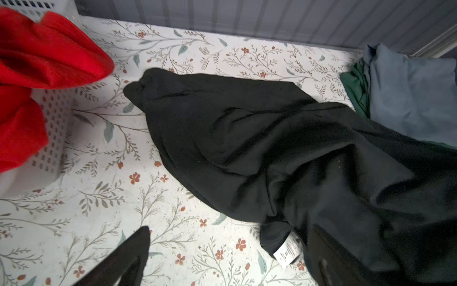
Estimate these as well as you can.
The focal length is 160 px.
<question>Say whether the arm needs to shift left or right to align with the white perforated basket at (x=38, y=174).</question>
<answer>Left</answer>
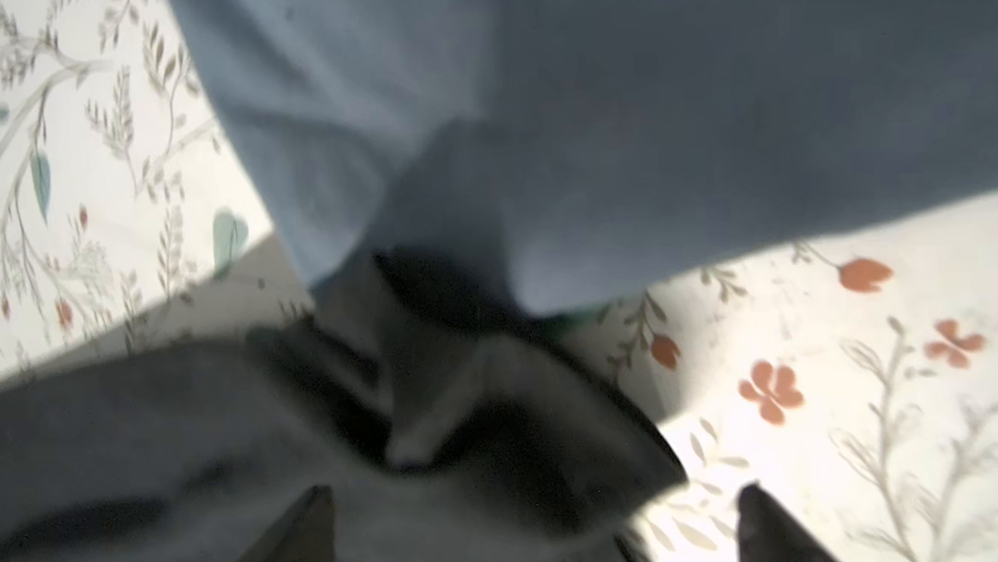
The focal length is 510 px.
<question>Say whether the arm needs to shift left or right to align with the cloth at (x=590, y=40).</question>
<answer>Right</answer>
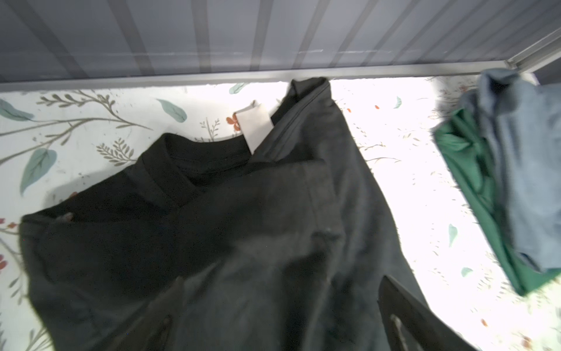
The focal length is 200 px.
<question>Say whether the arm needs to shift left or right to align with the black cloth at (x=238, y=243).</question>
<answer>Left</answer>
